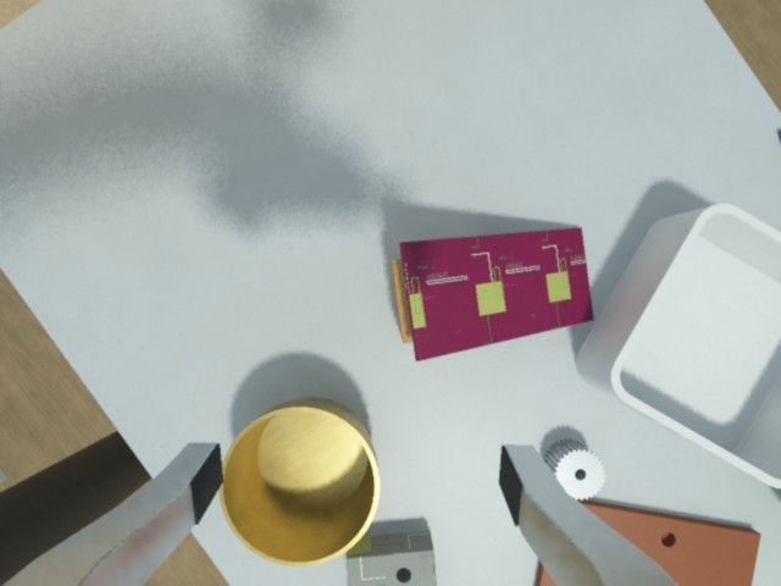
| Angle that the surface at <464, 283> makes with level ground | 26° |
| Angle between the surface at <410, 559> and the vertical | 89° |
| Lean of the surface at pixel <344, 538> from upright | 4° |
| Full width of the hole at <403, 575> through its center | 0.5 inches |
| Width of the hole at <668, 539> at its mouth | 0.5 inches |
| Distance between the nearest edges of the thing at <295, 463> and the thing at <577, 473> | 5.3 inches |
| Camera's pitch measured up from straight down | 1° |
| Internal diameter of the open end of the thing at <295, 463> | 4.0 inches |
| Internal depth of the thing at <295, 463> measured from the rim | 2.1 inches |
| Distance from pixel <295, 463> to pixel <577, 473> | 8.7 inches |
